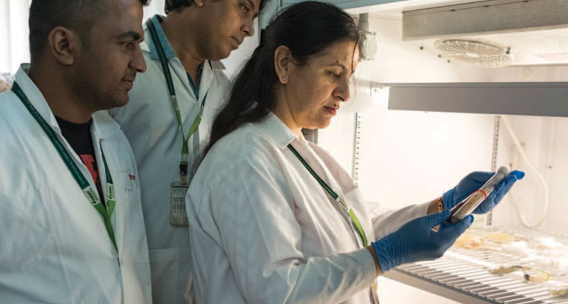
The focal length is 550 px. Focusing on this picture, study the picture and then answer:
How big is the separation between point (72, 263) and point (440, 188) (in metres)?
1.59

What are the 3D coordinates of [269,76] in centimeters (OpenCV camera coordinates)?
(-4, -19, 142)

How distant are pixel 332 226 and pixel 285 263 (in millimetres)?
192

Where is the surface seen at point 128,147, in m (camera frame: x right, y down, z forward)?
(-0.42, -0.01, 1.48)

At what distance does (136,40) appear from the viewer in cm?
127

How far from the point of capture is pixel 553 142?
7.74 feet

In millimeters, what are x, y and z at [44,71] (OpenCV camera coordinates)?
(-524, -176, 1207)

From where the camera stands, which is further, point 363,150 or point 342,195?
point 363,150

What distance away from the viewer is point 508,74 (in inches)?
94.1

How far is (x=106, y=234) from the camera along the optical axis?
4.01 ft

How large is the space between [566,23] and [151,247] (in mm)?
1262

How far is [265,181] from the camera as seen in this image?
3.86ft

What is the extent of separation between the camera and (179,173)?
1.63 meters

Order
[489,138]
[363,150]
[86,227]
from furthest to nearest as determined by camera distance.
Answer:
[489,138], [363,150], [86,227]

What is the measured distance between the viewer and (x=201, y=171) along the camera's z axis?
128cm

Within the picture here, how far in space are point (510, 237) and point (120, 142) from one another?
1.57 metres

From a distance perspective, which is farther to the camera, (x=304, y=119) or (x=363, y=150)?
(x=363, y=150)

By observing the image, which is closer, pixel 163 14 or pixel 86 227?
pixel 86 227

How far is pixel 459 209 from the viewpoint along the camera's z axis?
1.30m

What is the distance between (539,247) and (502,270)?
341mm

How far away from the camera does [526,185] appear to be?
2.43m

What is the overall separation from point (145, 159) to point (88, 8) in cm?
54

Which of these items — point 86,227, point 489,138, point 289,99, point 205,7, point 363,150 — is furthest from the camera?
point 489,138
